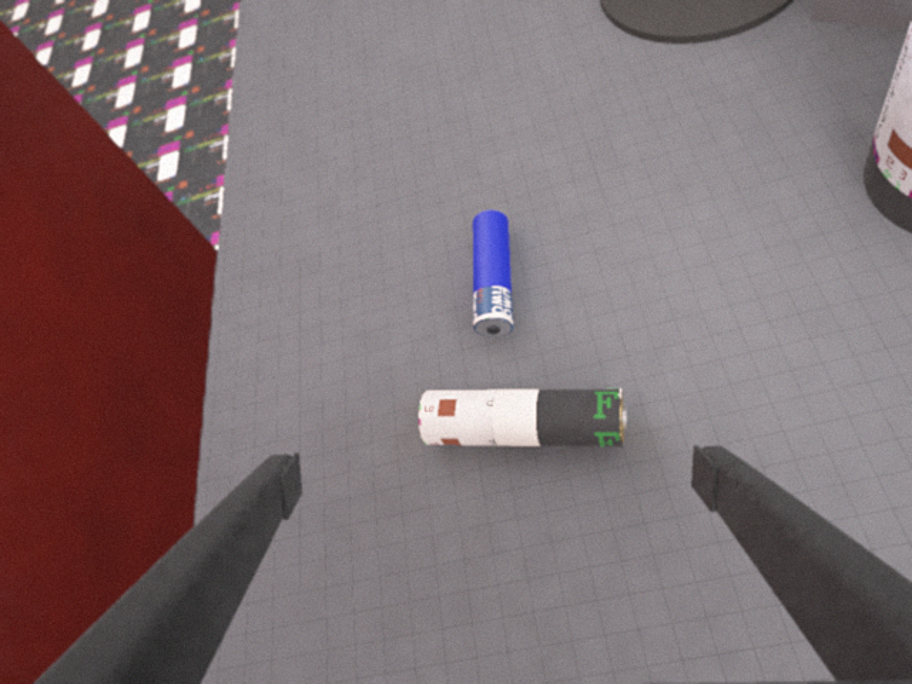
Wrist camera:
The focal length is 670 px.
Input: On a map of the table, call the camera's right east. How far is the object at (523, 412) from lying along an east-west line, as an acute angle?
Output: 7°
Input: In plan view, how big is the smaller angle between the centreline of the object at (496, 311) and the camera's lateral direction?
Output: 90°
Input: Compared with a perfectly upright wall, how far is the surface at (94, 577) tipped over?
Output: 0°
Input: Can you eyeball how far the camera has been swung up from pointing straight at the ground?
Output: 34°
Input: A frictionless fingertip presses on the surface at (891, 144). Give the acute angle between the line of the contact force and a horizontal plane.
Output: 0°
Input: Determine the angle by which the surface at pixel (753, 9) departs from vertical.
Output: 90°
